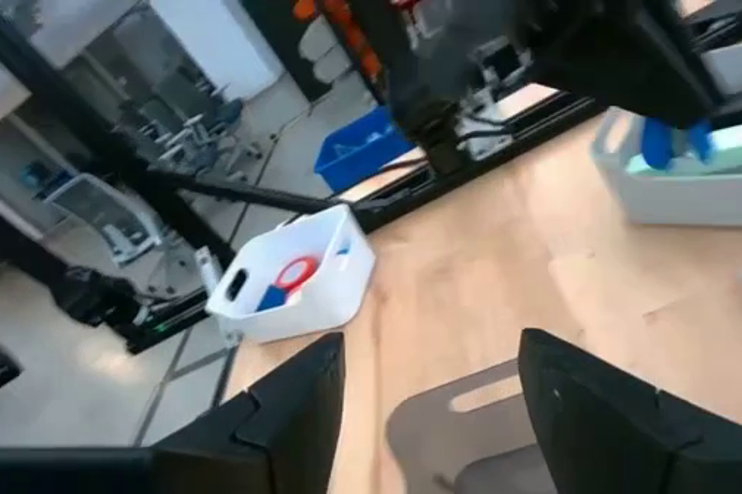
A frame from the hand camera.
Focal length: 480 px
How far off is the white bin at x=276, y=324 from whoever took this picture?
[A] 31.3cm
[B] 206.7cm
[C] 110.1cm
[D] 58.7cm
[D]
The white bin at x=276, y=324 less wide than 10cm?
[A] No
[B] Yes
[A]
